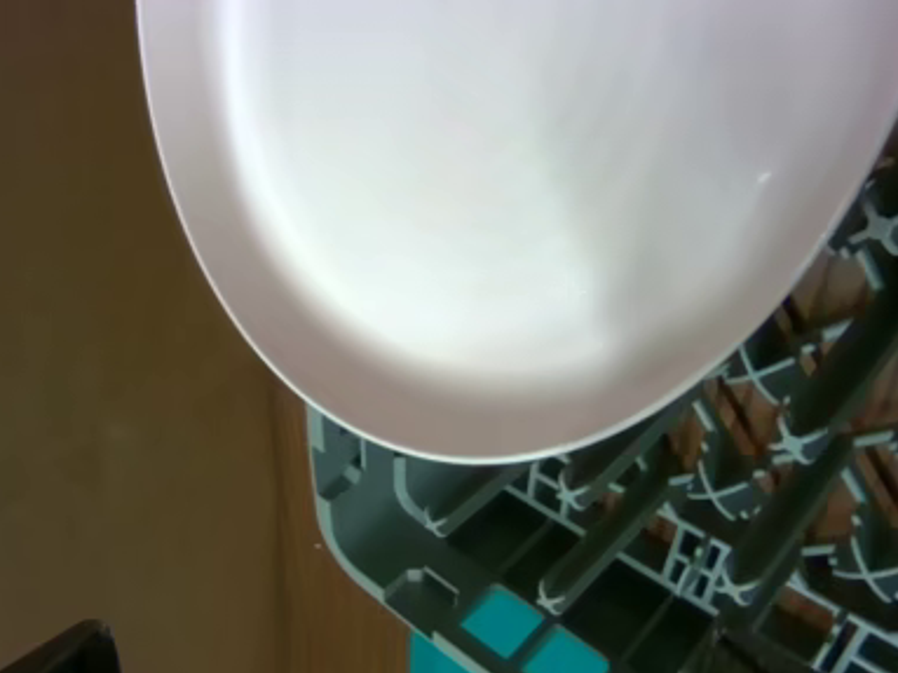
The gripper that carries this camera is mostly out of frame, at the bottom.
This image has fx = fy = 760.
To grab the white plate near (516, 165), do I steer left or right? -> right
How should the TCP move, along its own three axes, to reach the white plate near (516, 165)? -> Right by 2.3 centimeters / up by 4.6 centimeters / forward by 10.0 centimeters
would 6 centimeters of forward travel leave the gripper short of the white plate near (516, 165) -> Yes
